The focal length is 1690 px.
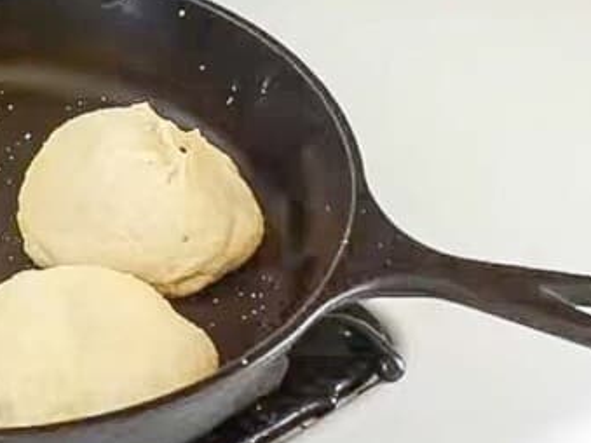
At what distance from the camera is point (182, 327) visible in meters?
0.53

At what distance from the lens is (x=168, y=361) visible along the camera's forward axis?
517 millimetres

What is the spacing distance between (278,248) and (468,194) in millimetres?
77

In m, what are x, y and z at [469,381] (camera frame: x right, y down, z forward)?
(0.06, 0.05, 0.56)

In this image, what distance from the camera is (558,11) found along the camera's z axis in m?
0.74

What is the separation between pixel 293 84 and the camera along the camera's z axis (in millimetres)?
605

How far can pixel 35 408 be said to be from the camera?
1.64ft

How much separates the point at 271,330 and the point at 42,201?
3.6 inches

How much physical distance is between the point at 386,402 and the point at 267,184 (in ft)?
0.37

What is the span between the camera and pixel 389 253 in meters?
0.51

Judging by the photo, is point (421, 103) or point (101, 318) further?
point (421, 103)

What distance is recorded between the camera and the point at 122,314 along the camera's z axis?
0.52m

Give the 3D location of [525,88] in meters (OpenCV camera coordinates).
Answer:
(0.09, -0.05, 0.69)

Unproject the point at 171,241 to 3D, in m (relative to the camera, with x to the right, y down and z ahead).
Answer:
(-0.04, 0.01, 0.57)

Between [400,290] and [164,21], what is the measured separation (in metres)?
0.19

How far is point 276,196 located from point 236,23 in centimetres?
7

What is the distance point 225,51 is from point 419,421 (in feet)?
0.56

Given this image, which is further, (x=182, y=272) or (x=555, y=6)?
(x=555, y=6)

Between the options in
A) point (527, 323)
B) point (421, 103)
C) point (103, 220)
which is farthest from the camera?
point (421, 103)

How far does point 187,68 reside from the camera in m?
0.65

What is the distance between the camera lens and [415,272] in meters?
0.50

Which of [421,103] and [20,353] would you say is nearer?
[20,353]

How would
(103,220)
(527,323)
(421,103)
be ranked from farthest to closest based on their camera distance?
(421,103) > (103,220) > (527,323)
